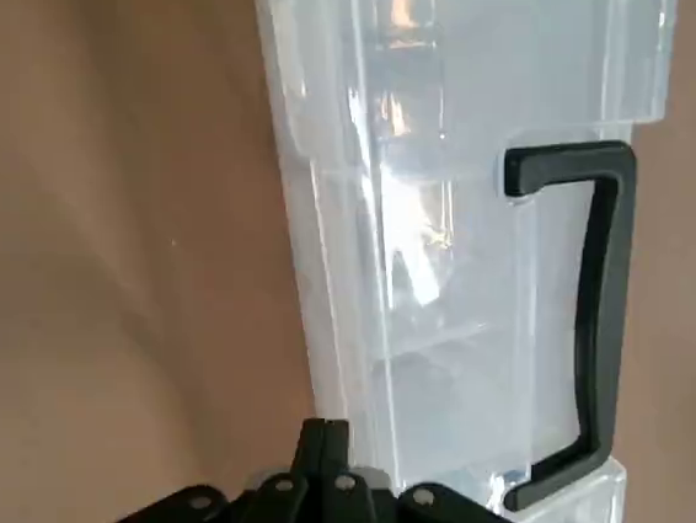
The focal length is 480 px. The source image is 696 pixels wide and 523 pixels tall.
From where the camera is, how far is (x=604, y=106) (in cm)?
24.9

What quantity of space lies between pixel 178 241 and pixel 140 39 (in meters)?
0.086

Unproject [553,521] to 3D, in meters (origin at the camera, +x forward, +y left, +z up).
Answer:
(0.208, -0.093, -0.117)

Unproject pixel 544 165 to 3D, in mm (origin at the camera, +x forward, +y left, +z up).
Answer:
(144, -60, 29)

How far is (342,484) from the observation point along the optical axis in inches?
4.21

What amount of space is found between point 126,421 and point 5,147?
0.445 feet

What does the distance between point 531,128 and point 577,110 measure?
1.25 inches

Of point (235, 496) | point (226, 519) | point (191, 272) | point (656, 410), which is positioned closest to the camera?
point (226, 519)

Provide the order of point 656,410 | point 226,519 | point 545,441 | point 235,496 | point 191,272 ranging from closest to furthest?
point 226,519
point 545,441
point 191,272
point 235,496
point 656,410

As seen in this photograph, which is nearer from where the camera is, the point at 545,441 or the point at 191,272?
the point at 545,441

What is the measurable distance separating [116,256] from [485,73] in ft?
0.608

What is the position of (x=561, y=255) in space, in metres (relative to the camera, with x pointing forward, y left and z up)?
(0.197, -0.089, 0.003)

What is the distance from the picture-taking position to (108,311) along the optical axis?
22.1cm

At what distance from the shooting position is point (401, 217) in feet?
0.698

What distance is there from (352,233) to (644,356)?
0.268 m

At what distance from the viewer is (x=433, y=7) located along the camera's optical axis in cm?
20.3

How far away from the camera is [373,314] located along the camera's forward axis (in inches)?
8.39

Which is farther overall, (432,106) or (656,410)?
(656,410)

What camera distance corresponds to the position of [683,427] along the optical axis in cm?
38.1

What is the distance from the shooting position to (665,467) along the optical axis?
15.30 inches

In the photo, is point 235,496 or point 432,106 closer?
point 432,106

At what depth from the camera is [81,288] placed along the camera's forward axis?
0.215 metres

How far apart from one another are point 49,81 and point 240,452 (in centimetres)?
19.9
